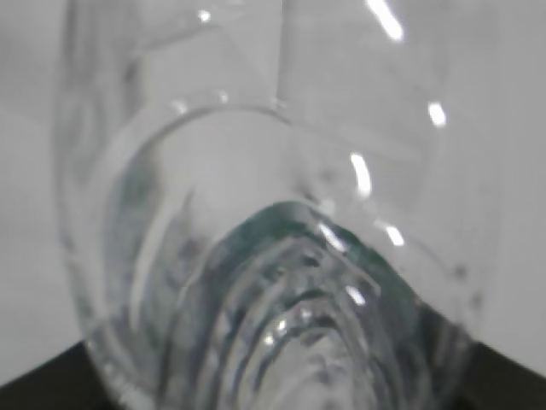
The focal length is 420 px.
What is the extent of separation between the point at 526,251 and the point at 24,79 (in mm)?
397

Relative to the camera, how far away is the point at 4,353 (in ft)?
0.718

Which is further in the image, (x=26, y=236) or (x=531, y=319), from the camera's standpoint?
(x=531, y=319)

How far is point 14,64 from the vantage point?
247 mm

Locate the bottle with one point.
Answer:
(273, 257)

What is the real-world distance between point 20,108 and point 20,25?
5.3 cm

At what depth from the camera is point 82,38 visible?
29.0 centimetres

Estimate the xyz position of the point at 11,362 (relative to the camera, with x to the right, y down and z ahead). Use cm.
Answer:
(-13.8, 9.1, 22.1)

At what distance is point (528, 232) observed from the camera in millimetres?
360

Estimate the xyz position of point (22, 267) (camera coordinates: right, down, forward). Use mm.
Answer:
(-140, 43, 234)

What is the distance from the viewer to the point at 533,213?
1.181 ft

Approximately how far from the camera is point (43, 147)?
257 mm

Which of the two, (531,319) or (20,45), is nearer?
(20,45)

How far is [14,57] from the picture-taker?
0.814 ft

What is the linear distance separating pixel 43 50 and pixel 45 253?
127 millimetres

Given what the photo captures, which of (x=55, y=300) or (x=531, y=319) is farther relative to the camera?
(x=531, y=319)

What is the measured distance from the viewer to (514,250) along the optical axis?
362mm

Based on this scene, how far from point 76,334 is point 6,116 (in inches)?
5.30
